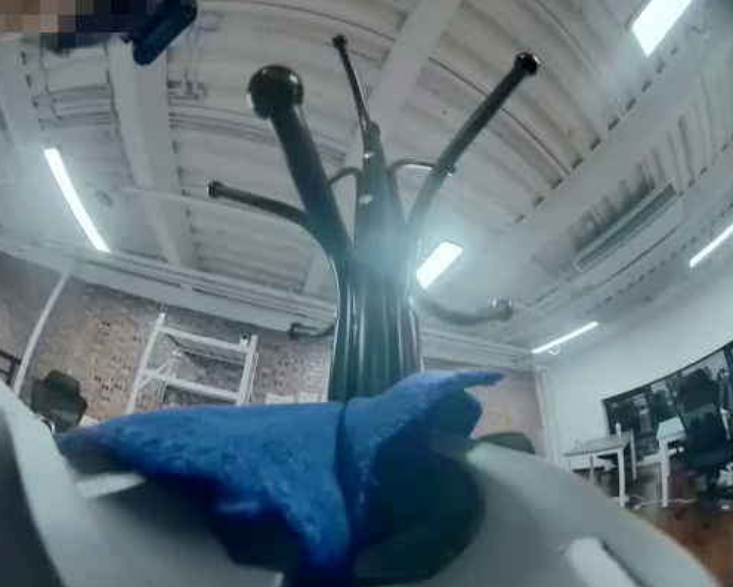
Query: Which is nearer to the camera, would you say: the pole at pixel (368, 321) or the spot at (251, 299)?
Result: the pole at pixel (368, 321)
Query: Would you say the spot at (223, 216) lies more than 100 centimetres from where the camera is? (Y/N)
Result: Y
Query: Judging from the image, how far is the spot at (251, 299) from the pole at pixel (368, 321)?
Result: 282 centimetres
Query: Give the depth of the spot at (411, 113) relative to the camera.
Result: 130 centimetres
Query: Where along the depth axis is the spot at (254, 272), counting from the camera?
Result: 277 centimetres
